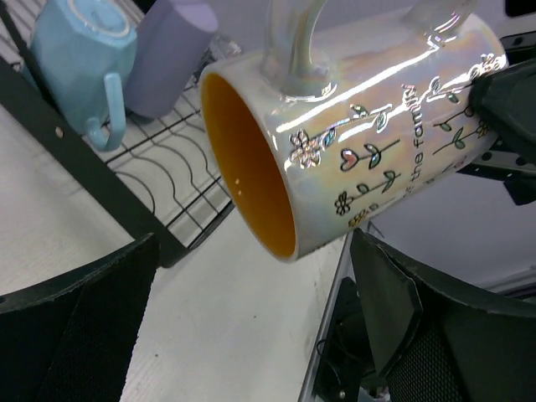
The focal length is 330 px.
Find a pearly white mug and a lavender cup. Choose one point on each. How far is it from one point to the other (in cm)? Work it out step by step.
Pearly white mug: at (376, 142), depth ≈ 11.0 cm
Lavender cup: at (172, 50), depth ≈ 32.5 cm
Offset across the image ≈ 19.0 cm
Depth offset = 32.5 − 11.0 = 21.5 cm
Distance = √(offset across the image² + depth offset²) = √(19.0² + 21.5²) = 28.7 cm
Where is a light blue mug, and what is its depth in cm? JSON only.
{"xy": [84, 50], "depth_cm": 25.2}
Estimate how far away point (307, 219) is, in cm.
10.7
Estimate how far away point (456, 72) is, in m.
0.12
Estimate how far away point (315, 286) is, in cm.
49.8
